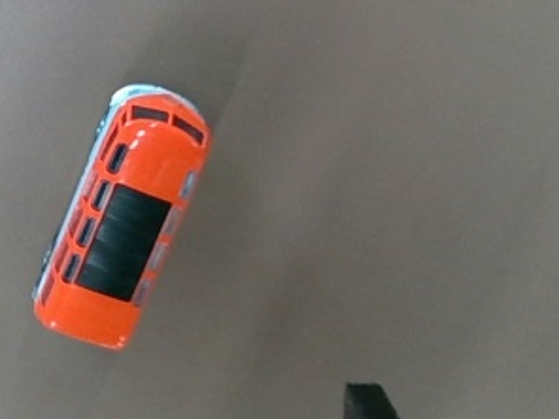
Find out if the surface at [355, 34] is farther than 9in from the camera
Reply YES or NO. YES.
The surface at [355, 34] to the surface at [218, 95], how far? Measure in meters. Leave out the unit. 0.080
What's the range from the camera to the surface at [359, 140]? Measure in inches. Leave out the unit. 15.8
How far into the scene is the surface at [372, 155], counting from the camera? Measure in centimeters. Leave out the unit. 40.7
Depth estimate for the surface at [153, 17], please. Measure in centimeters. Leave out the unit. 35.4
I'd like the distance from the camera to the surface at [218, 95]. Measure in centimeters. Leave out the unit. 37.4
